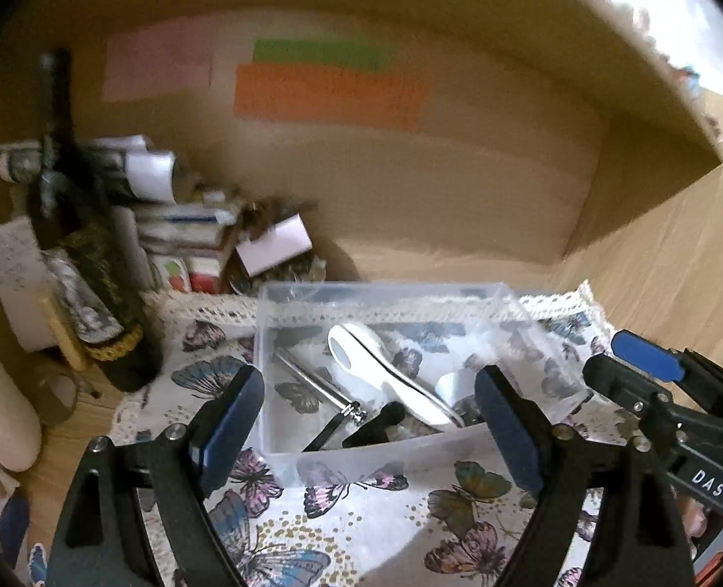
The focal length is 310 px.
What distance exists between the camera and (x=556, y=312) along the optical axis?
0.396m

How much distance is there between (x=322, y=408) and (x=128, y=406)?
18.4 centimetres

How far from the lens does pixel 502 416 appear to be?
84mm

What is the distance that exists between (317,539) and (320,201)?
0.335 m

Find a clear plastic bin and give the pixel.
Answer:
(384, 290)

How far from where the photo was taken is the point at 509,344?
0.304m

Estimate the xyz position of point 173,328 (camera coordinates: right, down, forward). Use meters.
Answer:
(-0.190, 0.036, 0.265)

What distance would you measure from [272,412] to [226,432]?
0.582 ft

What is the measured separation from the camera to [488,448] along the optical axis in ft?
0.737

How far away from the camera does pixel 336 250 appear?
387mm

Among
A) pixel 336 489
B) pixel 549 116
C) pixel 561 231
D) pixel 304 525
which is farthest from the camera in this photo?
pixel 561 231

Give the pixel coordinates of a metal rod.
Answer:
[315,379]

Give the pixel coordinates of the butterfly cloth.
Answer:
(369,513)

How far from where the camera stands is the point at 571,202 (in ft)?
1.274

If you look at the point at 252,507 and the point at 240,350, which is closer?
the point at 252,507

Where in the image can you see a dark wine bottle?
(97, 275)

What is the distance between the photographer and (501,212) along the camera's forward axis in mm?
389

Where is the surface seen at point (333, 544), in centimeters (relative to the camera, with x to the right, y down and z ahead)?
(-2.1, 17.2, 15.6)

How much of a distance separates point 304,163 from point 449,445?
305 millimetres

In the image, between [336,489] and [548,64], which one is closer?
[336,489]

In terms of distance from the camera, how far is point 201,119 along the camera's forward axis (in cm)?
25.5
